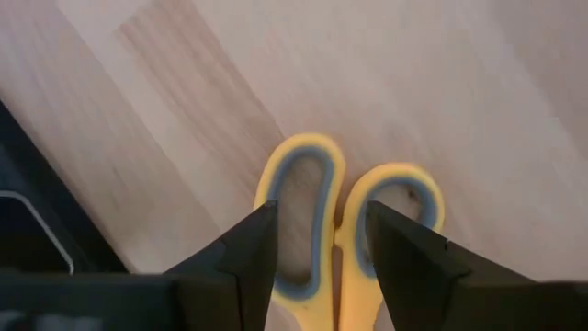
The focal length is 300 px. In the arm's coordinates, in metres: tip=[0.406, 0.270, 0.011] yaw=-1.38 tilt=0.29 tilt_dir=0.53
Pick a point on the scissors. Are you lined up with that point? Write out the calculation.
Scissors: pixel (305, 299)
Spot straight below the gripper: (322, 209)
Gap right in the image ≈ -0.006 m
Gap up in the image ≈ -0.037 m
Image right, in the arm's axes = (cos(yaw), sin(yaw)) = (cos(-1.38), sin(-1.38)) = (0.190, -0.982)
Image up, in the arm's axes = (-sin(yaw), cos(yaw)) = (0.982, 0.190)
Move = gap right × image right + gap up × image up = -0.006 × (0.190, -0.982) + (-0.037) × (0.982, 0.190) = (-0.037, -0.001) m
New position = tip + move = (0.406, 0.270) + (-0.037, -0.001) = (0.369, 0.269) m
Distance to move = √((-0.037)² + (-0.001)²) = 0.037 m
Lined up (within 0.02 m)? 0.037 ≥ 0.02, so no
